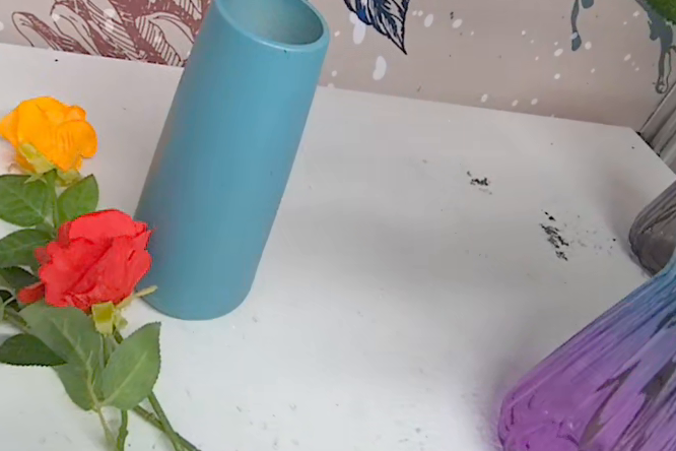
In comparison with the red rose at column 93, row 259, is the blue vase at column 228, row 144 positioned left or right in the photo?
Right
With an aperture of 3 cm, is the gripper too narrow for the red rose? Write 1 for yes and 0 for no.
1
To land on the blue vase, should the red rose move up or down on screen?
Up
